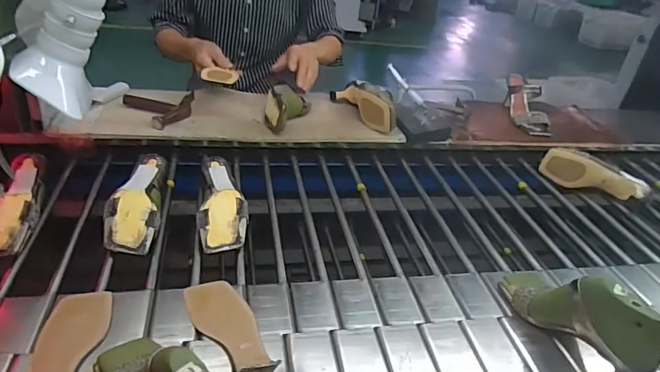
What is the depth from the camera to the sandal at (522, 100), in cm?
127.3
